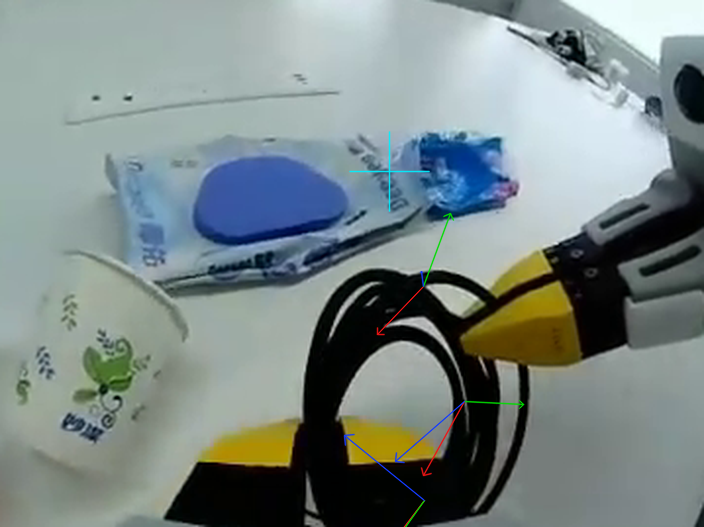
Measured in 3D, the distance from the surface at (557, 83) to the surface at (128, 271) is 1.012 m.
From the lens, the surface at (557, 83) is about 0.843 m away.
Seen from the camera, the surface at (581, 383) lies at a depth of 0.264 m.
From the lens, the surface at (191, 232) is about 0.242 m away.
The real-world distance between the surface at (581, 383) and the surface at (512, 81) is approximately 0.627 m.
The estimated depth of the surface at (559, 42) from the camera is 1.238 m.
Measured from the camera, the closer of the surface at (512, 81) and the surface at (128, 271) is the surface at (128, 271).
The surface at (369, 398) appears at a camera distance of 0.216 m.
